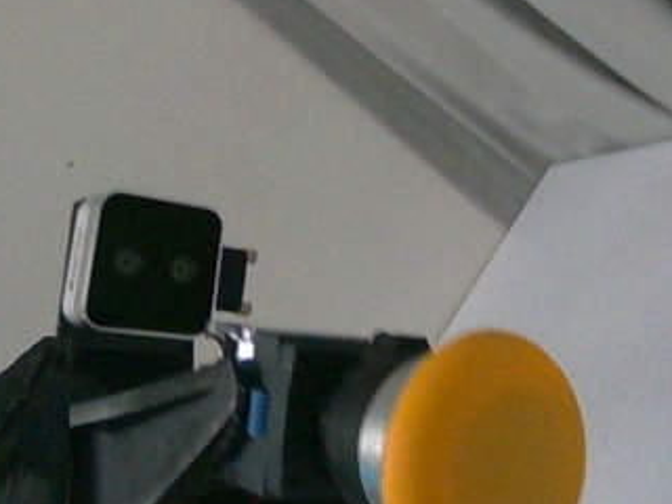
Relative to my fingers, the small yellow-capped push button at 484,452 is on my right.
